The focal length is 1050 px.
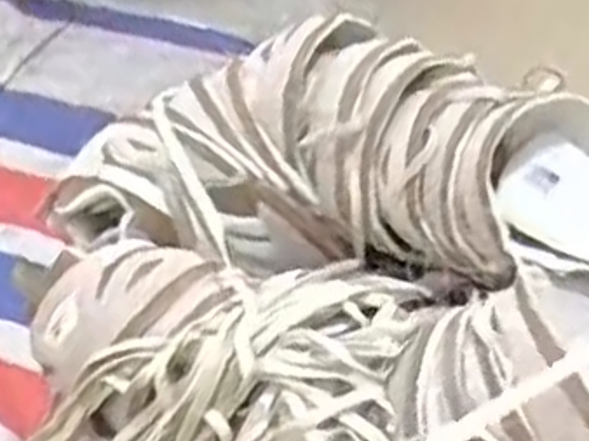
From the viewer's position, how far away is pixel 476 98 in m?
0.696

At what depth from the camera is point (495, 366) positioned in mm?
571

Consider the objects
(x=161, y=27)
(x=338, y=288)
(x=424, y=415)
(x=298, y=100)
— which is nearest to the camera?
(x=424, y=415)

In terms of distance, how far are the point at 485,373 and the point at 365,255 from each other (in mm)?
178

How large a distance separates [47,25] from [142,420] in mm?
876

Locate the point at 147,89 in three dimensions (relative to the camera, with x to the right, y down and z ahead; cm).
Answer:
(-18.4, -16.4, 132.6)

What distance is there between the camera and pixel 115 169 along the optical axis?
2.289ft

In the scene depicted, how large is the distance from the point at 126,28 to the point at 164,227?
2.322ft

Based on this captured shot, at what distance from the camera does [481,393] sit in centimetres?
56.7

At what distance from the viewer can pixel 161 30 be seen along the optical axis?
4.340 feet

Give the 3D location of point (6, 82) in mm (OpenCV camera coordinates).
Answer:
(-348, -167, 1293)

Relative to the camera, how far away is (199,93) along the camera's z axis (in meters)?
0.732

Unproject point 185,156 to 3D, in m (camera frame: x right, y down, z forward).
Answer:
(-0.071, -0.043, 0.695)

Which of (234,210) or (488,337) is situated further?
(234,210)

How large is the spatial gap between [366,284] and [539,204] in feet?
0.579

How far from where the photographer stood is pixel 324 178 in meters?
0.715

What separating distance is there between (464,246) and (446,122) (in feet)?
0.314

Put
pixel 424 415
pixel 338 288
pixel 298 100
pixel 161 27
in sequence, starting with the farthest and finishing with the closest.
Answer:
pixel 161 27 > pixel 298 100 > pixel 338 288 > pixel 424 415

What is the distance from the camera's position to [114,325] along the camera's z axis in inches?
26.10

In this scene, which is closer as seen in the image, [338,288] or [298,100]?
[338,288]

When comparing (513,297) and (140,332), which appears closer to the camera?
(513,297)

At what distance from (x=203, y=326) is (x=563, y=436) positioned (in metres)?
0.222

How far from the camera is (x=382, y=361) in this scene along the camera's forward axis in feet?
1.937
